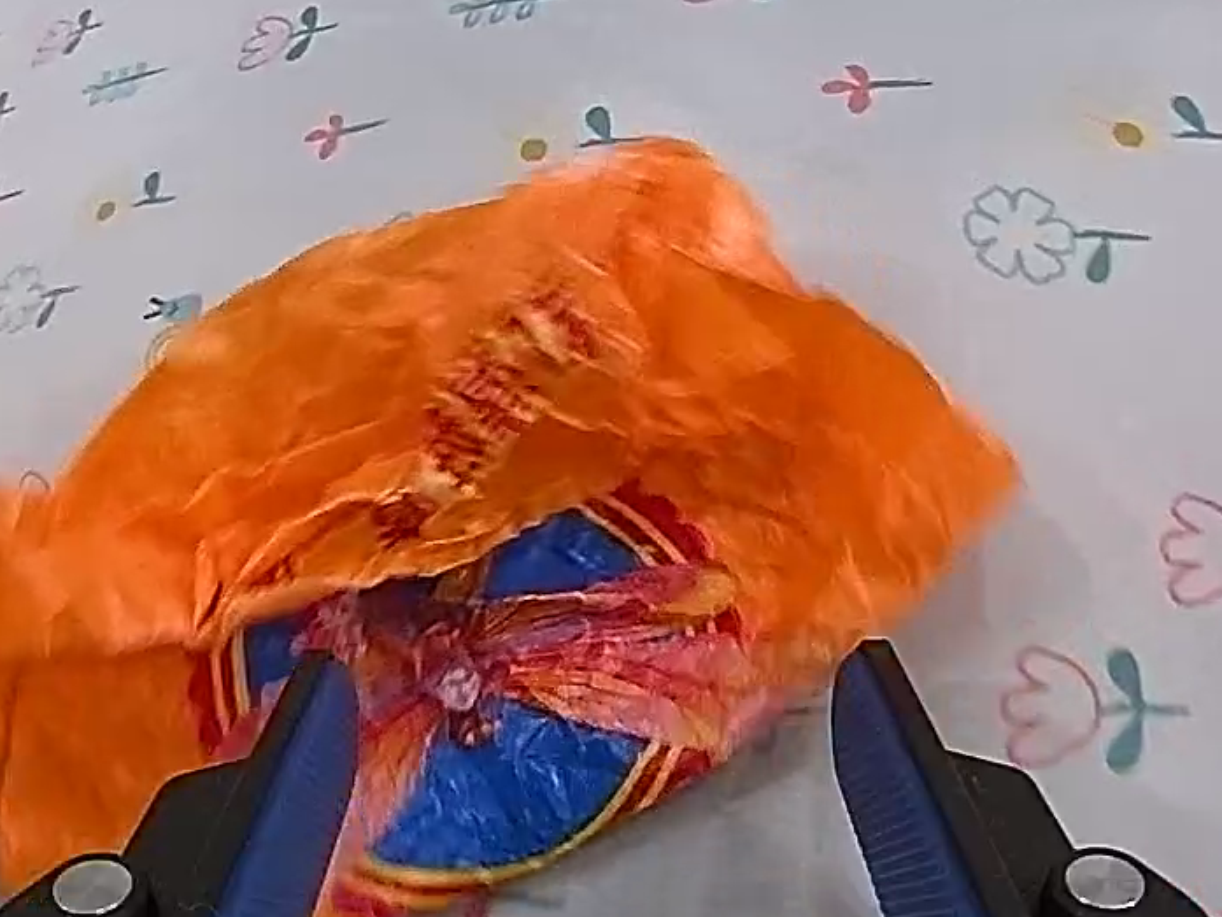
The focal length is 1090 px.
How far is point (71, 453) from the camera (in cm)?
18.6
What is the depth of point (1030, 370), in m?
0.14
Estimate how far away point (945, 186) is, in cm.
15.6
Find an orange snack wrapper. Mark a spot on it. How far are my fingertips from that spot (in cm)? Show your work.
Where the fingertips would meet: at (602, 707), depth ≈ 12.9 cm
Orange snack wrapper: at (544, 456), depth ≈ 13.2 cm
Ahead = object depth - fingertip depth = 13.2 - 12.9 = 0.3 cm
Right of the fingertips ≈ -0.7 cm
Down from the fingertips ≈ -3.0 cm
Distance = √(ahead² + right² + down²) = √(0.3² + (-0.7)² + (-3.0)²) = 3.1 cm
